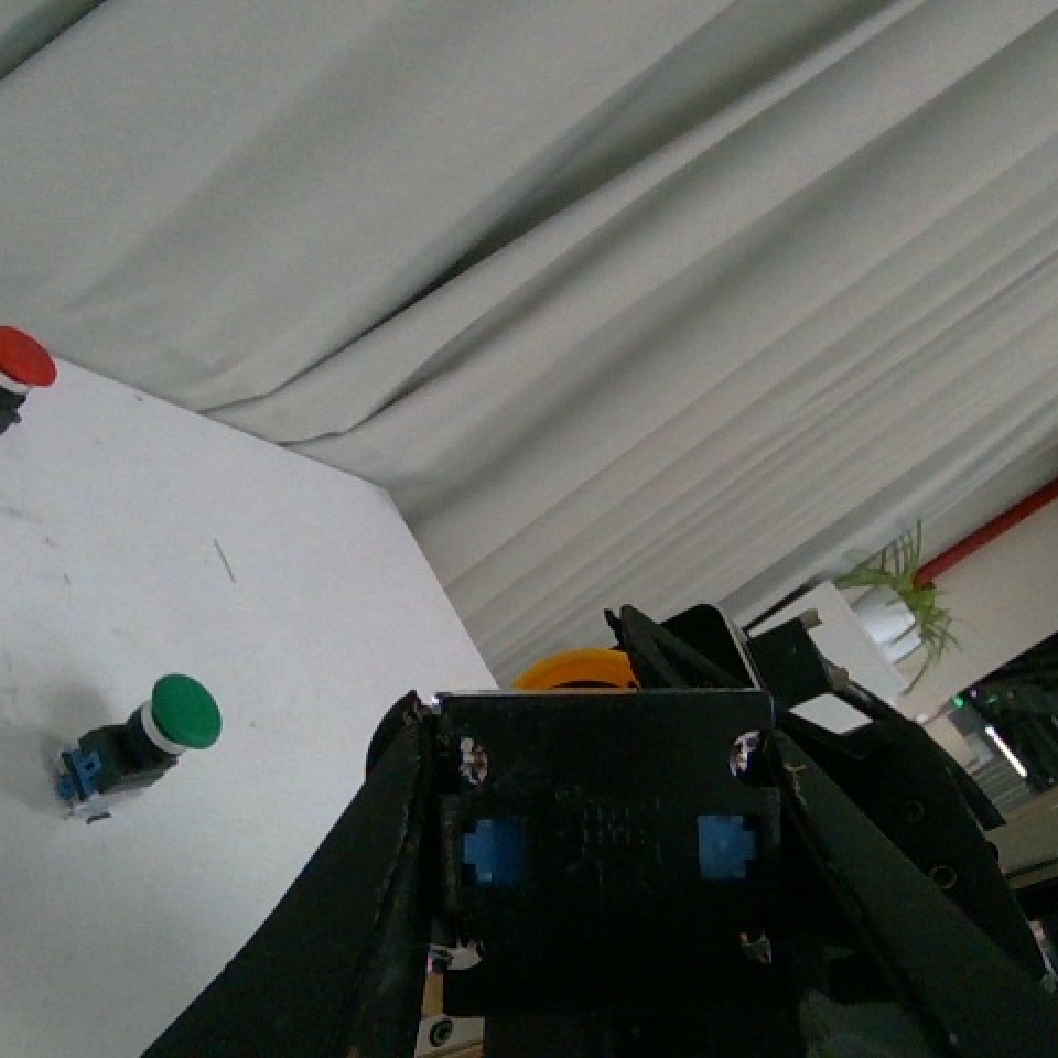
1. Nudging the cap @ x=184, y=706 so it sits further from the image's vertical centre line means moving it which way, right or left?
left
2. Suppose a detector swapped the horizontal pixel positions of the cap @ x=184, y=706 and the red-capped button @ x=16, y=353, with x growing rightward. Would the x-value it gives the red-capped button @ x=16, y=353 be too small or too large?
too large
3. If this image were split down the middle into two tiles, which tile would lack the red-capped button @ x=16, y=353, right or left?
right
